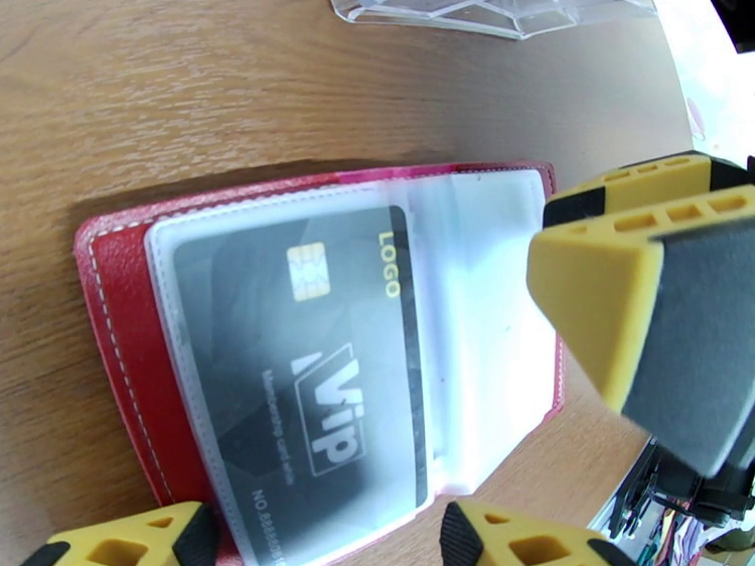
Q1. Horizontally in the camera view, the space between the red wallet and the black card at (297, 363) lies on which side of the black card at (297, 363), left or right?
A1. Left

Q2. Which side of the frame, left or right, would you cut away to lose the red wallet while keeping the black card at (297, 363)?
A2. Left

